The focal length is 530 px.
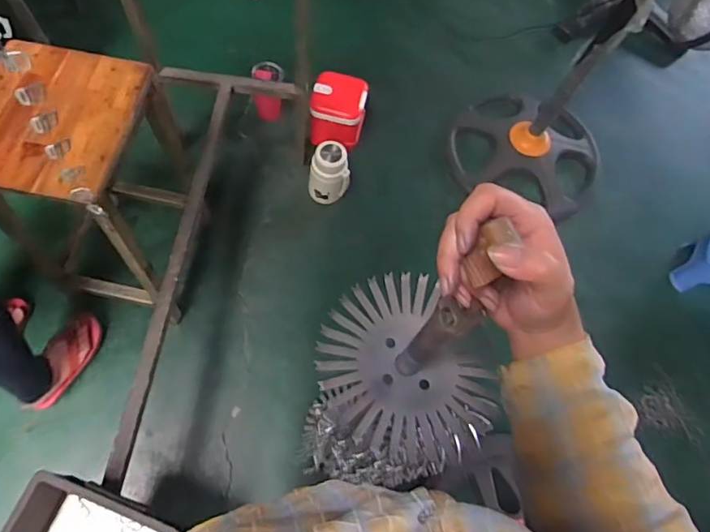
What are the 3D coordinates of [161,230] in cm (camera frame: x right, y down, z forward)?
(-57.5, -11.1, 153.1)

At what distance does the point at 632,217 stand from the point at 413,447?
138.6 cm

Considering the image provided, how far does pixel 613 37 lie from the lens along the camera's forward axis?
119.3cm

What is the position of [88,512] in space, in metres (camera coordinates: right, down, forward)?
(-0.440, 0.400, 0.887)

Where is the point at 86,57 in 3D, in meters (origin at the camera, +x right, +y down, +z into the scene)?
(-0.491, -0.383, 0.908)

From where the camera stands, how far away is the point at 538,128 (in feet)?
5.106

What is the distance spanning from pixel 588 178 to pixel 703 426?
722 millimetres

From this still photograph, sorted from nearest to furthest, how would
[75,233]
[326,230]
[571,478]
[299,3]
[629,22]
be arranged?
[571,478] → [299,3] → [629,22] → [75,233] → [326,230]

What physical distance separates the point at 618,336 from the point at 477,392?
1.051 meters

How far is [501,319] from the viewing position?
14.91 inches

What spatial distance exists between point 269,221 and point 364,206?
0.285 meters

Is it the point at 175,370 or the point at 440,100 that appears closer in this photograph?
the point at 175,370

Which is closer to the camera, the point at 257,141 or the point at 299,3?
the point at 299,3

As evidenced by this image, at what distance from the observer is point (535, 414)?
0.378 meters

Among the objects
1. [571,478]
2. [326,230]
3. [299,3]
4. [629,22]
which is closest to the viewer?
[571,478]

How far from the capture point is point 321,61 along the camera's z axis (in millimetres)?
1584

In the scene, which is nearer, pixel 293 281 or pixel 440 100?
pixel 293 281

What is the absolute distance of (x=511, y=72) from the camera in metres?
1.800

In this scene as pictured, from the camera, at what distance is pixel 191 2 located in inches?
70.26

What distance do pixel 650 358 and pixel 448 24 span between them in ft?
4.392

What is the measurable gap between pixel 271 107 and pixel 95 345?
85.8cm

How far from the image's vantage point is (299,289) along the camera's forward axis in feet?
4.763

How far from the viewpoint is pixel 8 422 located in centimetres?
122.0
